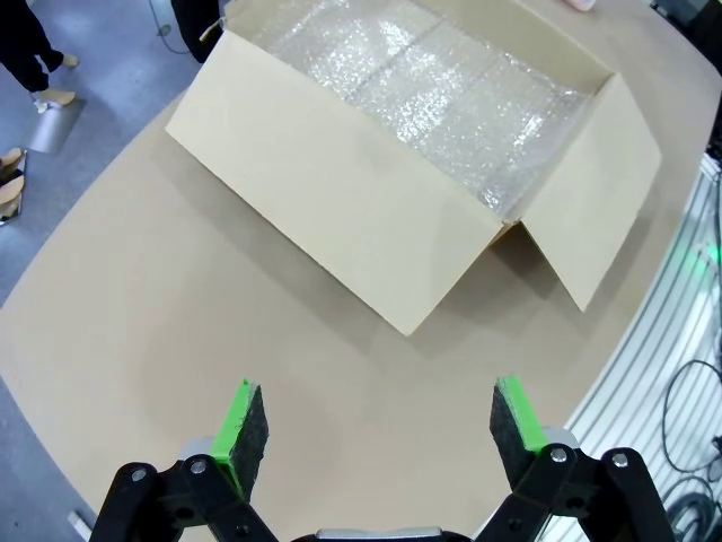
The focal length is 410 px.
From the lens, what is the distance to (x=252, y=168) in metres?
0.369

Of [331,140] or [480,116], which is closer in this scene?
[331,140]

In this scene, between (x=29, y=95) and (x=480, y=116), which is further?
(x=29, y=95)

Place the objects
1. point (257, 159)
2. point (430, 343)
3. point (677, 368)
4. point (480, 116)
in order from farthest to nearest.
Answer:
point (677, 368)
point (480, 116)
point (430, 343)
point (257, 159)

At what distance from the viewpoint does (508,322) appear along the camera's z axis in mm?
403

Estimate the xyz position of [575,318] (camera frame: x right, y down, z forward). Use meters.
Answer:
(0.236, 0.045, 0.404)

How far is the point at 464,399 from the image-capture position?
38.8 cm

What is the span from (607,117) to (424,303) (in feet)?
0.888

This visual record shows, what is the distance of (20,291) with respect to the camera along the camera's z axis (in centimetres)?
39.9

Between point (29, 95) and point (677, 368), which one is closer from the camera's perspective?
point (677, 368)

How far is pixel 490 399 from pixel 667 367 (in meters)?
0.402

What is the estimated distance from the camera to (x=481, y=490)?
1.210 feet

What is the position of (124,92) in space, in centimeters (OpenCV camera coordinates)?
(-105.1, -82.6, 148.3)

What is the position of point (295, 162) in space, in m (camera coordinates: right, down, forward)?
(-0.059, -0.104, 0.356)

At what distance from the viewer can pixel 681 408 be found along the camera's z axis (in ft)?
1.693

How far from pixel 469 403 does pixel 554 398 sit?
0.096 meters

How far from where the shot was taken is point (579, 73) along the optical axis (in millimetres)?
397

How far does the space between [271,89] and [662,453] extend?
76.4 centimetres

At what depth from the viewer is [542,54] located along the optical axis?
16.27 inches

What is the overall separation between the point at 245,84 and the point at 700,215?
80.3cm

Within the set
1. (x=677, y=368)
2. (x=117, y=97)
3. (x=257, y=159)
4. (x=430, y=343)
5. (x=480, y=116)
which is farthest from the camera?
(x=117, y=97)

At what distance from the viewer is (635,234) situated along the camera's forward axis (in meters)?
0.424

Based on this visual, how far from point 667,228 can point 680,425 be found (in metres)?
0.357
